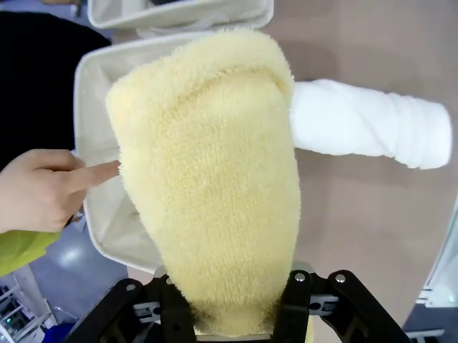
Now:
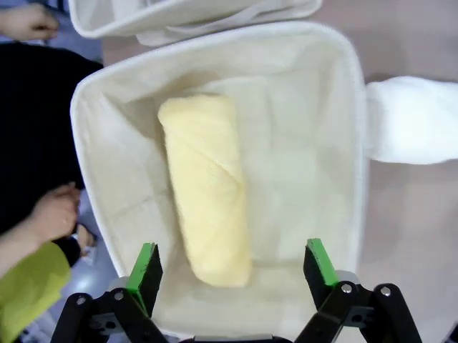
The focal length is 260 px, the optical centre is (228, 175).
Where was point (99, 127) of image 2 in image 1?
[93, 88]
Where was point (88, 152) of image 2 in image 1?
[82, 103]
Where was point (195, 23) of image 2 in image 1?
[173, 25]
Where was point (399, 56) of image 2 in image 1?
[333, 63]
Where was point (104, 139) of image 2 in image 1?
[95, 97]
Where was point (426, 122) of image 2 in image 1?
[328, 113]
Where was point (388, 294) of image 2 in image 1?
on the gripper
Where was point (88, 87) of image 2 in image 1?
[89, 60]
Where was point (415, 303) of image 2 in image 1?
hidden
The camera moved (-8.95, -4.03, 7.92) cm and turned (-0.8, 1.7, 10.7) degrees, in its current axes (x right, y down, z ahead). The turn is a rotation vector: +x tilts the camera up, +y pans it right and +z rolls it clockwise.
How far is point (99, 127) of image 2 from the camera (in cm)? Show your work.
Match in image 1: (93, 88)
Lens distortion: too large to triangulate
Depth by eye ≈ 21.6 cm
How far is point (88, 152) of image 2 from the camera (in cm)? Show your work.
Match in image 1: (82, 103)
Lens distortion: too large to triangulate
Depth by eye ≈ 20.4 cm
